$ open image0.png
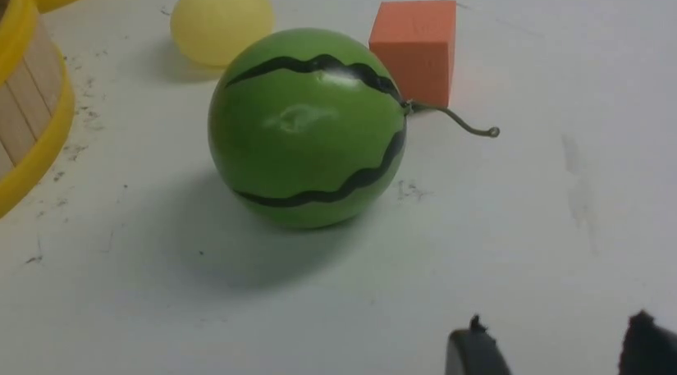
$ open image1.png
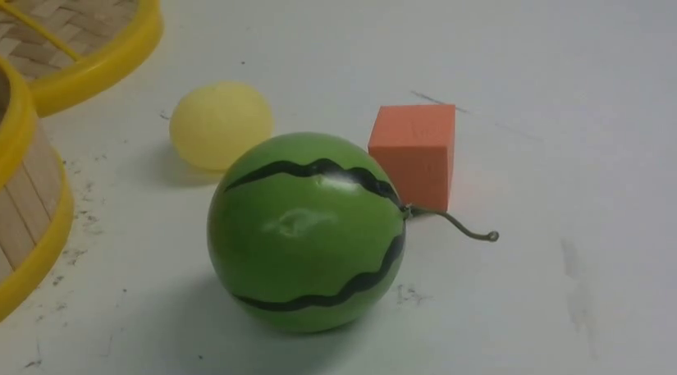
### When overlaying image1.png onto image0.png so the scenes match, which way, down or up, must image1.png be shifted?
up

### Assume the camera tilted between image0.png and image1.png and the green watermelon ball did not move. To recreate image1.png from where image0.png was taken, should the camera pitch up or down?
up

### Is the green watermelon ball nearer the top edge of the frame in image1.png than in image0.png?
no

